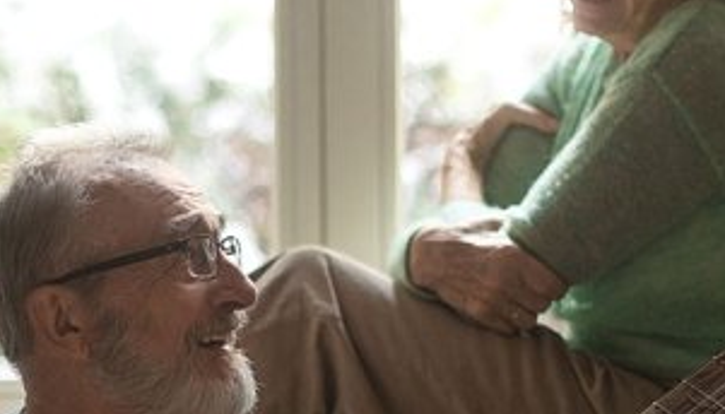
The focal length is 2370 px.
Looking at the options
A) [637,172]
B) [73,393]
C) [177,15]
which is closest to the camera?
[73,393]

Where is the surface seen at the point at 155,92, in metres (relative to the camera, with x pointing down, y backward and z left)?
(-0.14, -2.98, 0.26)

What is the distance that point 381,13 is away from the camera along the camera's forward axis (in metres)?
2.93

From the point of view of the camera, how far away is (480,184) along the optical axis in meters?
2.80

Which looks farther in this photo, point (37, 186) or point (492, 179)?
point (492, 179)

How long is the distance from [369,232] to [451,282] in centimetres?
39

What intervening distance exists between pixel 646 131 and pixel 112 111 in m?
0.79

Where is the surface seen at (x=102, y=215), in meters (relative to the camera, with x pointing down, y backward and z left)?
(0.01, -2.05, 0.23)

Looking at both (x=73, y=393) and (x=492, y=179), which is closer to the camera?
(x=73, y=393)

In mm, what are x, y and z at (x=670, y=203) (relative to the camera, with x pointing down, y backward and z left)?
(-4, -2507, -325)

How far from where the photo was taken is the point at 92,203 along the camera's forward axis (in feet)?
6.75

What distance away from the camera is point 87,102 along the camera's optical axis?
2982mm

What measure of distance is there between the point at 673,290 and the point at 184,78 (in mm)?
734

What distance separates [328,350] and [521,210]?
0.26m

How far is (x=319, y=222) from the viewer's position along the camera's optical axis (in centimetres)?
296

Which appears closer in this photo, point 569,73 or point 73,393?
point 73,393

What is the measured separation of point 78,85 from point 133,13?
0.11 m

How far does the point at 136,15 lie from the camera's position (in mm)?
2965

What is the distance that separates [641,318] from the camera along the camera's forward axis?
8.50 feet

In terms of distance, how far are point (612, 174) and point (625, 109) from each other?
7 centimetres

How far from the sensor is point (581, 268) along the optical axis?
2537mm

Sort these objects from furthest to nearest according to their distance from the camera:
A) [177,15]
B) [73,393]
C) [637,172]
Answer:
1. [177,15]
2. [637,172]
3. [73,393]

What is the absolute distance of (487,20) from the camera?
2965mm
